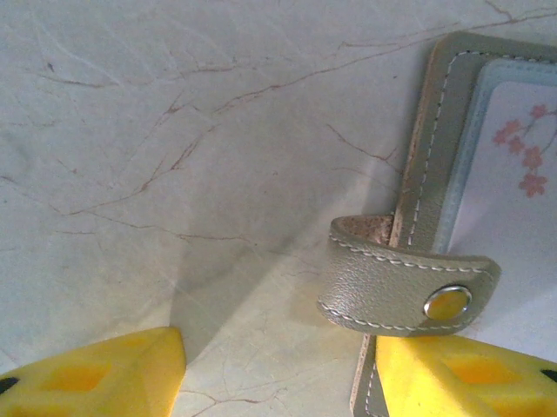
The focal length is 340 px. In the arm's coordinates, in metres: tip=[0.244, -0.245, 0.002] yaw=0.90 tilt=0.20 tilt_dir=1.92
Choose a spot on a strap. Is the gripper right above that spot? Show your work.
Strap: pixel (392, 282)
Spot straight below the gripper: (276, 338)
Offset right in the picture: about 0.020 m
Offset up in the picture: about 0.026 m
Picture right, in the arm's axes = (cos(yaw), sin(yaw)) = (cos(0.90), sin(0.90)) = (0.622, 0.783)
Picture up, in the arm's axes = (-sin(yaw), cos(yaw)) = (-0.783, 0.622)
Move = offset right * picture right + offset up * picture up = 0.020 * (0.622, 0.783) + 0.026 * (-0.783, 0.622) = (-0.008, 0.032) m
Target = tip + move = (0.244, -0.245) + (-0.008, 0.032) = (0.236, -0.213) m
Length of the move = sqrt((-0.008)^2 + 0.032^2) = 0.033 m
Lined up (within 0.02 m)? 0.033 >= 0.02, so no
